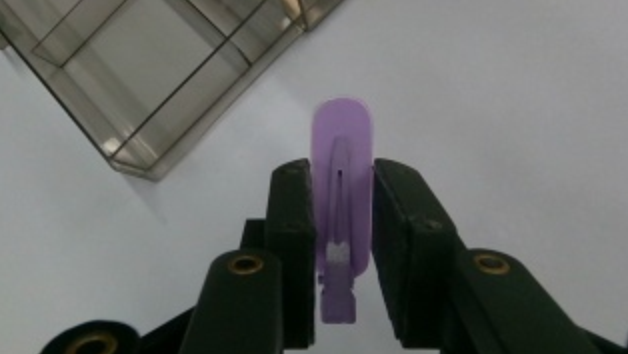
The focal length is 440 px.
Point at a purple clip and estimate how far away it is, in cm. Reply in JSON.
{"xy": [341, 129], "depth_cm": 9.1}
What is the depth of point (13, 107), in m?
0.207
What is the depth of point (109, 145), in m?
0.193
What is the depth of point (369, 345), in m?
0.161
